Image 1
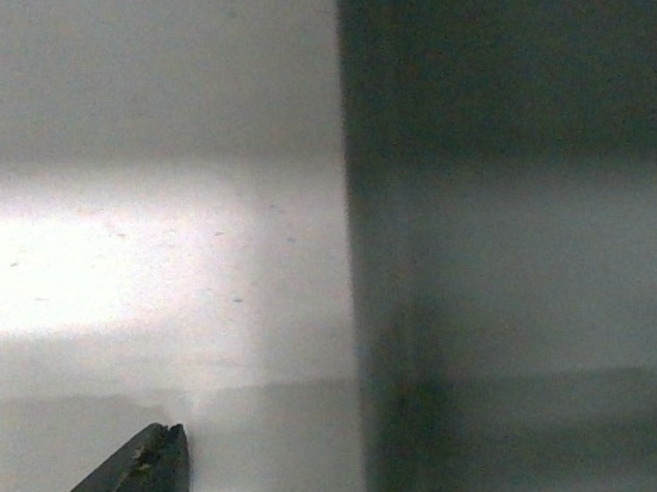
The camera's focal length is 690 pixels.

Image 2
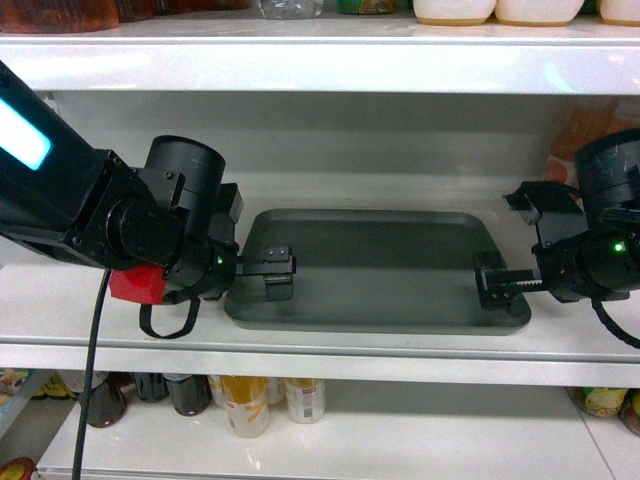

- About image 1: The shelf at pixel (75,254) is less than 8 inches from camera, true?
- Yes.
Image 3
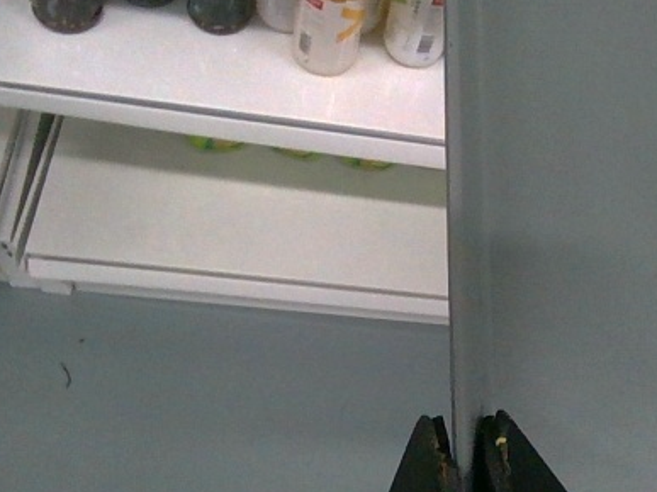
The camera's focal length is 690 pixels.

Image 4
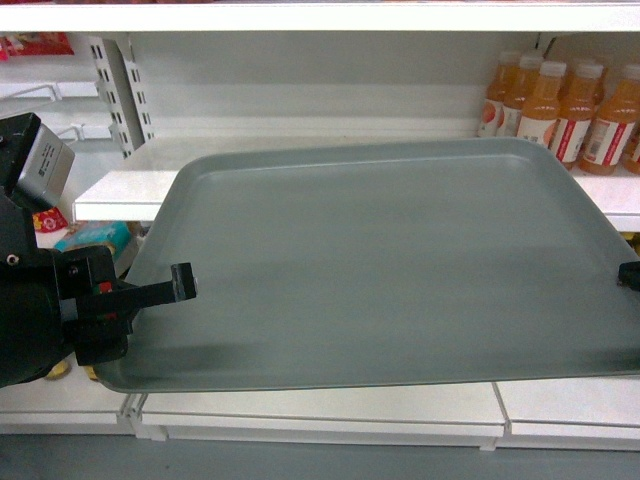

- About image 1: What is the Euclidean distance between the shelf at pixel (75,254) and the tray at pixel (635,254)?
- 3.5 inches
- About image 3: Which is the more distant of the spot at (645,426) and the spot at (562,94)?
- The spot at (562,94), I'd say.
